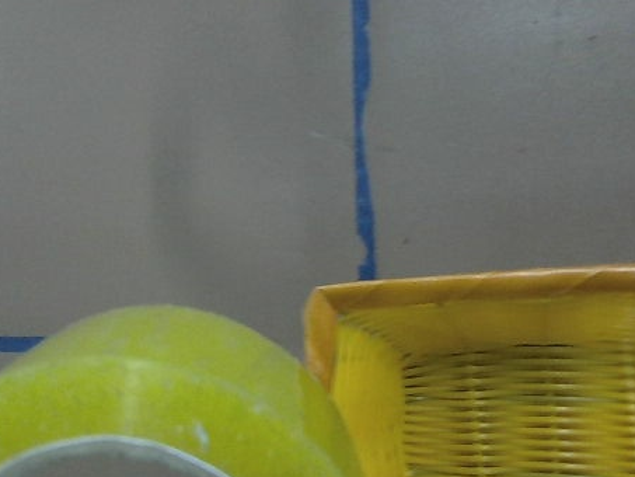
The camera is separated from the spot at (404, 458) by 326mm.
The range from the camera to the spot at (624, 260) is 322mm.
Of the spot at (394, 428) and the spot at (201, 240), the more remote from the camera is the spot at (201, 240).
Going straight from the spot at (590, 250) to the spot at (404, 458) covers 137mm.
